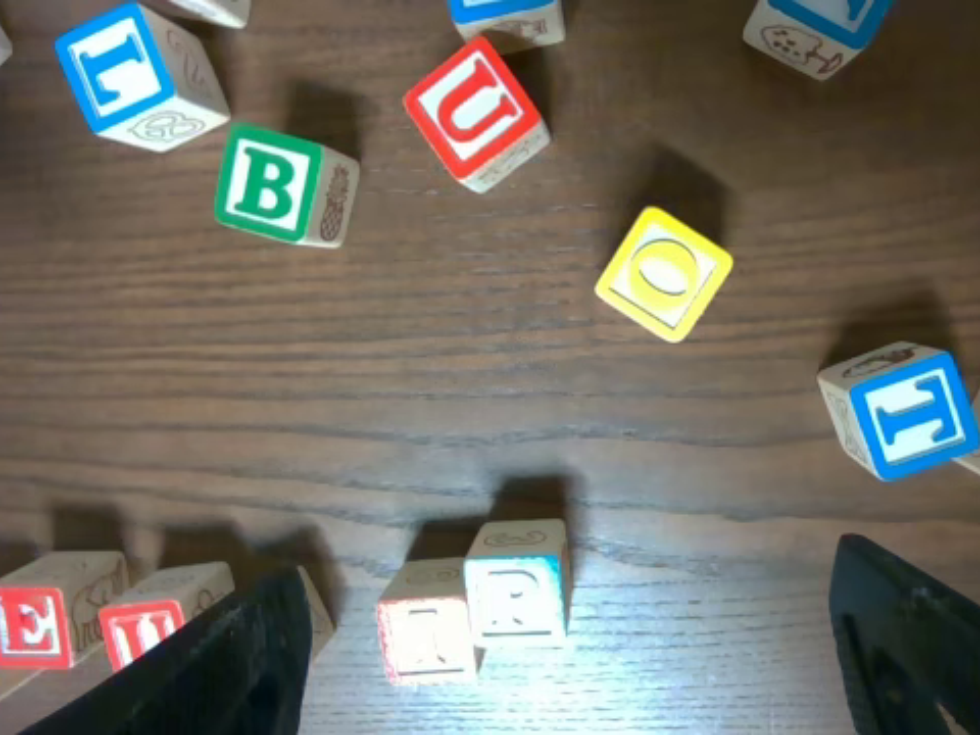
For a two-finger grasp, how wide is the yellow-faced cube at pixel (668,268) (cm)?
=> approximately 2.9 cm
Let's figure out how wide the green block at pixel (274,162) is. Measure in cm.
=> approximately 2.9 cm
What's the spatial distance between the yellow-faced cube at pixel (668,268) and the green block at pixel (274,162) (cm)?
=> approximately 11.9 cm
